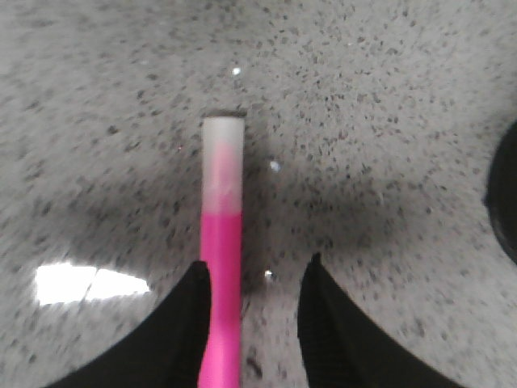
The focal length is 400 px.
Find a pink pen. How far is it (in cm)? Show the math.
Position in the image: (223, 132)
Edge pixels: (201, 252), (240, 252)
Span in pixels = 240 - 201 = 39 px
Actual span: about 1.4 cm
Depth = focal length * actual span / span in pixels = 400 * 1.4 / 39 = 14.4 cm
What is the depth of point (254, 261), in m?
0.17
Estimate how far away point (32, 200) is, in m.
0.15
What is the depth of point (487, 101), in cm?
18.2
